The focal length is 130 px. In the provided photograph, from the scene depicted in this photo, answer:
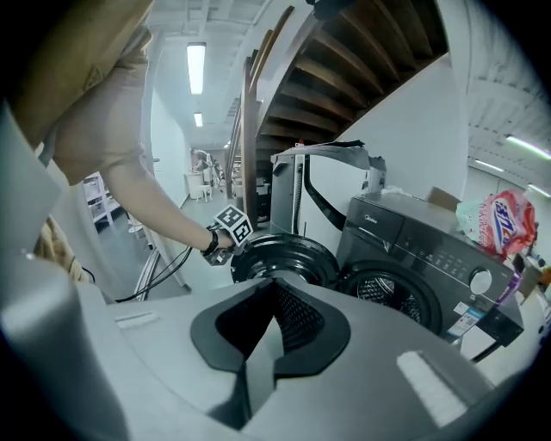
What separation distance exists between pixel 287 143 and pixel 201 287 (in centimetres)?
204.0

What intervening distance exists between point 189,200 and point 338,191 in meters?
3.85

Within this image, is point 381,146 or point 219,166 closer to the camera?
point 381,146

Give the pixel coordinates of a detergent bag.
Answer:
(494, 225)

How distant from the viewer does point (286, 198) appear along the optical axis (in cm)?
93.2

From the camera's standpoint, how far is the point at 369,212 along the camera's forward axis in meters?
0.38

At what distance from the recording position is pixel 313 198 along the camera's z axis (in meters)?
0.76

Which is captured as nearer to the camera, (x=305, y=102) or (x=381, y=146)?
(x=305, y=102)

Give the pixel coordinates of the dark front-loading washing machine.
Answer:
(414, 251)

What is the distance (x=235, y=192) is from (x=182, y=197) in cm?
188.2

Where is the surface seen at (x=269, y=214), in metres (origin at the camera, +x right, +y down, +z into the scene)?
(-0.146, -0.010, 2.196)

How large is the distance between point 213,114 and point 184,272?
12.001 feet

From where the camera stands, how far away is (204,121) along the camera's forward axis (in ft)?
9.77

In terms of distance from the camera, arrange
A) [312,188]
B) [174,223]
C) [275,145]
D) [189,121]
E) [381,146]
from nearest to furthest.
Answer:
[174,223] < [312,188] < [381,146] < [275,145] < [189,121]

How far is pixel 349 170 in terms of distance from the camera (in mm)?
626

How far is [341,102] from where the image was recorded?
1196 mm

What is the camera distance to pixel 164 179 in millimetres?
1897

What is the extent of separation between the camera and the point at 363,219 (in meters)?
0.41

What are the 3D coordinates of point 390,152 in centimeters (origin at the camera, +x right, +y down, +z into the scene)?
(132.8, -74.8, 115.1)
